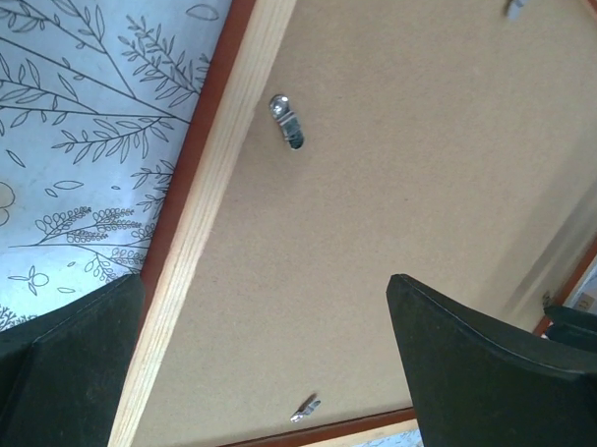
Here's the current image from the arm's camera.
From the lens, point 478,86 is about 225 millimeters away.
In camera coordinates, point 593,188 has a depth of 365 millimeters.
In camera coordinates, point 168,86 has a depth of 148 millimeters.
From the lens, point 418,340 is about 121 millimeters away.
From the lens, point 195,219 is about 160 millimeters away.
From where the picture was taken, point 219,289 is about 192 millimeters away.
